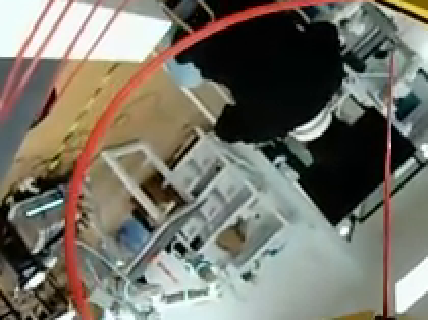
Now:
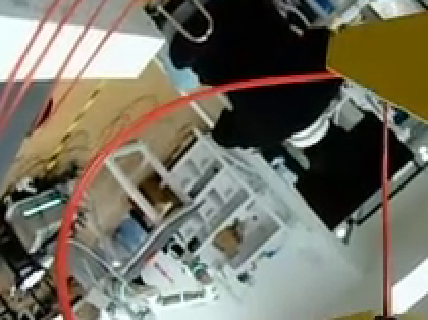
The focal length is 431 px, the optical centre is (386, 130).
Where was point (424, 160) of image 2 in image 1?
[426, 156]
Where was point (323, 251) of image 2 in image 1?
[326, 249]
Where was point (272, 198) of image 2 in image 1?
[274, 196]
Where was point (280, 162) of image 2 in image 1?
[281, 160]
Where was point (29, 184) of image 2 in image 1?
[32, 184]
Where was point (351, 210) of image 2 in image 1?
[353, 207]
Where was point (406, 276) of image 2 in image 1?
[409, 272]
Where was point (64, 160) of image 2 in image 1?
[66, 159]
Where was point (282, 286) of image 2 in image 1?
[285, 284]
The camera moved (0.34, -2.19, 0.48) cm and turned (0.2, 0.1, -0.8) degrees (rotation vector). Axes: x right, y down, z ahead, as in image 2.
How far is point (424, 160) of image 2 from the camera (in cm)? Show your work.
Match in image 1: (426, 156)
Lens distortion: small
Corrected for the turn = (426, 156) rotated by (-0.2, -0.1, 0.8) degrees = (425, 158)
Shift in y = 158 - 160 = -2 px, too small to triangulate
Estimated depth ≈ 670.0 cm
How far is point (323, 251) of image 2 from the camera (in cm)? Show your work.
Match in image 1: (326, 249)
Lens distortion: too large to triangulate
Estimated depth ≈ 499.8 cm
